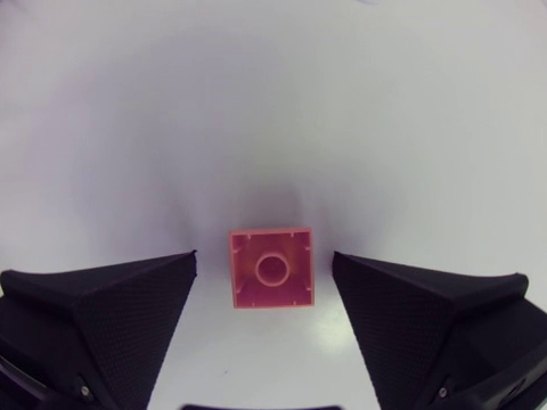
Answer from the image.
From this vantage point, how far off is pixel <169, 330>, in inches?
approximately 3.2 in
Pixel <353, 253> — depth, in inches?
approximately 4.6 in
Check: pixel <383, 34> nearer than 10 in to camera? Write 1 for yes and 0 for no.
1
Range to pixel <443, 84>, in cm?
approximately 11.8 cm
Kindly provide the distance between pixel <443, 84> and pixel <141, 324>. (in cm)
approximately 18.4 cm
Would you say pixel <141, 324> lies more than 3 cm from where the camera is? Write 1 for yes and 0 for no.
1
